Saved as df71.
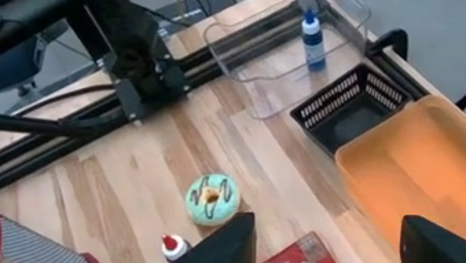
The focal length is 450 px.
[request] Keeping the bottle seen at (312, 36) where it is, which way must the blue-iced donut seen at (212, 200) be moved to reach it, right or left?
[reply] Right
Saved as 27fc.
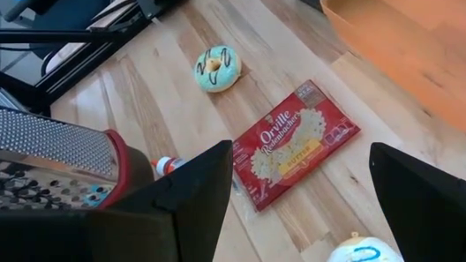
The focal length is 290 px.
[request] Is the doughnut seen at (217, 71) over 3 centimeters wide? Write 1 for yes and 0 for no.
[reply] 1
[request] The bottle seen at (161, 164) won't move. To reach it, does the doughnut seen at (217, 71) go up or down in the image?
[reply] Down
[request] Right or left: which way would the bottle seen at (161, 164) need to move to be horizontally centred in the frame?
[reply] Right
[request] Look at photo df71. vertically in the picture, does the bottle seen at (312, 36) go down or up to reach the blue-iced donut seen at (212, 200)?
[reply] Down
